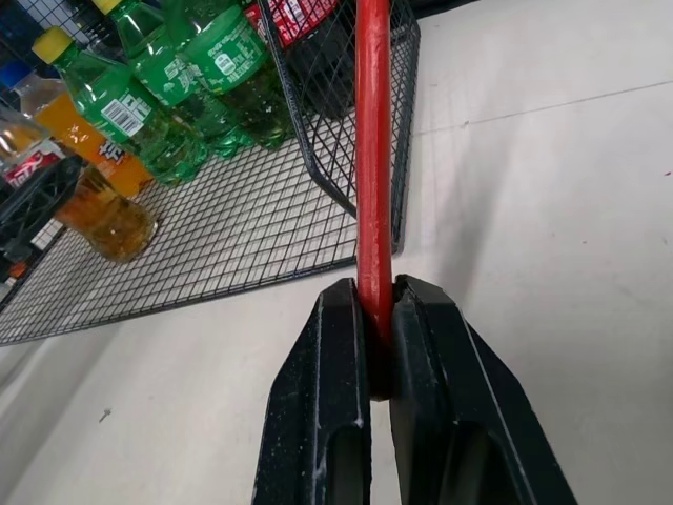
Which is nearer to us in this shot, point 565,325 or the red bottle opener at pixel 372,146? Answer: The red bottle opener at pixel 372,146
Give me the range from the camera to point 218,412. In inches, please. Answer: 7.7 in
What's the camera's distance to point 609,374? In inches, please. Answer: 4.9 in
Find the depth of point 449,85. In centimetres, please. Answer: 27.4 cm
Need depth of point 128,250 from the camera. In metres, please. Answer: 0.352 m
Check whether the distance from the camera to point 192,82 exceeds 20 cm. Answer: Yes
